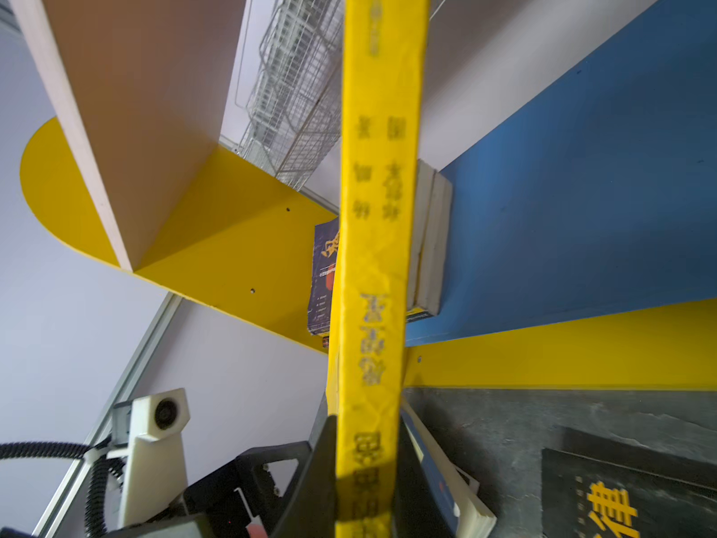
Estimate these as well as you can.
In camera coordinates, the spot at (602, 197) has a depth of 18 centimeters.
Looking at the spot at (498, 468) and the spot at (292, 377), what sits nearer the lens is the spot at (498, 468).
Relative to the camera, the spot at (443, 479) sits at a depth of 30 centimeters.
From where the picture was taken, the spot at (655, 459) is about 22 centimeters away.
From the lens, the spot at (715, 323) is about 21 centimeters away.
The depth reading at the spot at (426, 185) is 29 centimeters.
